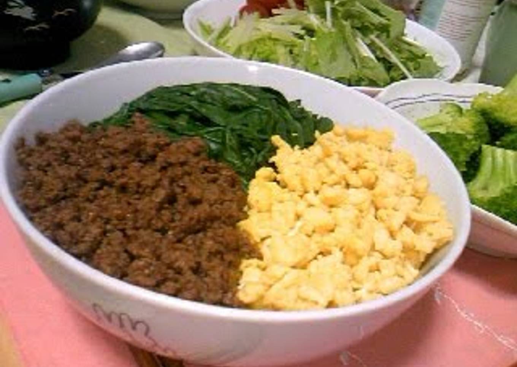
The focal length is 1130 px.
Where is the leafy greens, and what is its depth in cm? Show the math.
Position in the image: (228, 119)
Endpoints: (100, 122), (329, 130)
Apparent size = √((329 − 100)² + (130 − 122)²) = 229 px
Physical size ≈ 9.0 cm
Depth = focal length × physical size / apparent size = 1130 × 9.0 / 229 = 44.4 cm
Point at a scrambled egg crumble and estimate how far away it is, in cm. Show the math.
Position in the image: (338, 222)
Endpoints: (242, 269), (426, 179)
Apparent size = √((426 − 242)² + (269 − 179)²) = 205 px
Physical size ≈ 7.2 cm
Depth = focal length × physical size / apparent size = 1130 × 7.2 / 205 = 39.7 cm
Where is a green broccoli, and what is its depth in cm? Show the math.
Position in the image: (458, 135)
Endpoints: (440, 106), (476, 168)
Apparent size = √((476 − 440)² + (168 − 106)²) = 72 px
Physical size ≈ 3.1 cm
Depth = focal length × physical size / apparent size = 1130 × 3.1 / 72 = 48.7 cm
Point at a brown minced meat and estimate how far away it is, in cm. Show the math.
Position in the image: (138, 208)
Endpoints: (16, 148), (256, 256)
Apparent size = √((256 − 16)² + (256 − 148)²) = 263 px
Physical size ≈ 9.0 cm
Depth = focal length × physical size / apparent size = 1130 × 9.0 / 263 = 38.7 cm
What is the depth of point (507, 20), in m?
0.600
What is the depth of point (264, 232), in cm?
38.5
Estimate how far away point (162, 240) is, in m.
0.374
